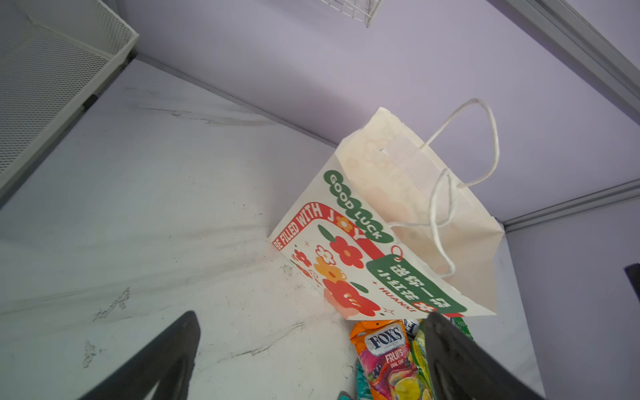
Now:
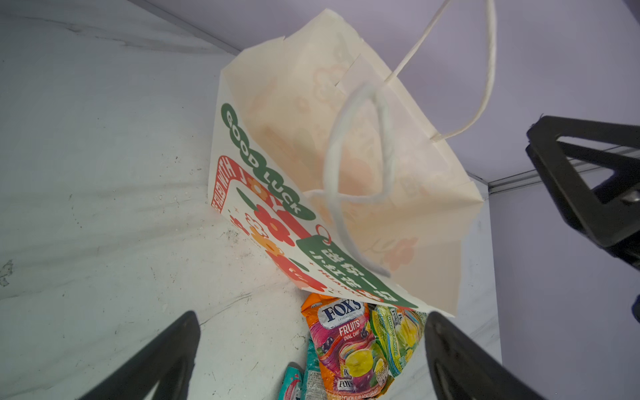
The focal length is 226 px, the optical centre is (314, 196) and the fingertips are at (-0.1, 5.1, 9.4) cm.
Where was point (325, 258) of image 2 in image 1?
[391, 274]
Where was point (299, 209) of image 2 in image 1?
[380, 235]
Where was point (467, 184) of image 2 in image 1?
[488, 219]
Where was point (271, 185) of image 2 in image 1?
[359, 220]
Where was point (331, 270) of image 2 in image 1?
[394, 285]
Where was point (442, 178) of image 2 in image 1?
[468, 215]
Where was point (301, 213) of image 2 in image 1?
[381, 238]
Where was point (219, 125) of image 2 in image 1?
[318, 183]
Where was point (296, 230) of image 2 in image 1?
[371, 252]
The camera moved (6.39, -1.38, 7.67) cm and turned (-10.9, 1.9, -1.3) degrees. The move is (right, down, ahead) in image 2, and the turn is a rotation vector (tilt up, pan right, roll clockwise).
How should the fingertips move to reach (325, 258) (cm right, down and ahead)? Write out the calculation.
Same point in image 1: (391, 274)
Lens distortion: small
With the camera's turn undone = (391, 274) rotated by (10.9, -1.9, 1.3) degrees = (378, 229)
Disparity in x = 378 - 325 = 53 px
Pixels from centre = 378 - 314 = 64 px
Depth = (focal length * move right - pixels from centre * move ahead) / disparity = (226 * 6.39 - 64 * 7.67) / 53 = (1444.14 - 490.88) / 53 = 953.26 / 53 = 18.0 cm
Right of the camera: about 0.8 cm
Down from the camera: about 4.6 cm
From the fingertips = (right, down, depth) - fingertips = (0.8, 4.6, 18.0) - (-0.1, 5.1, 9.4) = (0.9, -0.5, 8.6) cm
Is that point where the fingertips would close? no
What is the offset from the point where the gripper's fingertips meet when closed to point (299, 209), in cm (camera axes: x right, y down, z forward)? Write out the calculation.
Same point in image 1: (380, 235)
Lens distortion: small
With the camera's turn undone = (380, 235) rotated by (10.9, -1.9, 1.3) degrees = (371, 193)
Disparity in x = 371 - 299 = 72 px
Pixels from centre = 371 - 314 = 57 px
Depth = (focal length * move right - pixels from centre * move ahead) / disparity = (226 * 6.39 - 57 * 7.67) / 72 = (1444.14 - 437.19) / 72 = 1006.95 / 72 = 14.0 cm
Right of the camera = (x - centre x) * depth / focal length = (299 - 314) * 14.0 / 226 = -0.9 cm
Down from the camera = (y - centre y) * depth / focal length = (209 - 196) * 14.0 / 226 = 0.8 cm
From the fingertips = (right, down, depth) - fingertips = (-0.9, 0.8, 14.0) - (-0.1, 5.1, 9.4) = (-0.8, -4.3, 4.6) cm
Is that point where the fingertips would close? no
